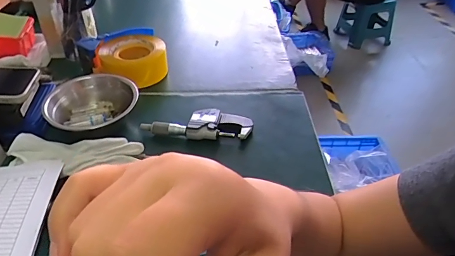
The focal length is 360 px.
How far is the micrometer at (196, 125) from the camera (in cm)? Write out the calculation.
Edges: (140, 124), (253, 123)
Real span ≈ 16.8 cm
Apparent span = √((253 − 140)² + (124 − 123)²) = 113 px
Depth = focal length × real span / apparent span = 360 × 16.8 / 113 = 53.5 cm
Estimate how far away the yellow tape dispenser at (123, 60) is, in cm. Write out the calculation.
Edges: (80, 57), (167, 57)
Real span ≈ 15.8 cm
Apparent span = 167 − 80 = 87 px
Depth = focal length × real span / apparent span = 360 × 15.8 / 87 = 65.4 cm
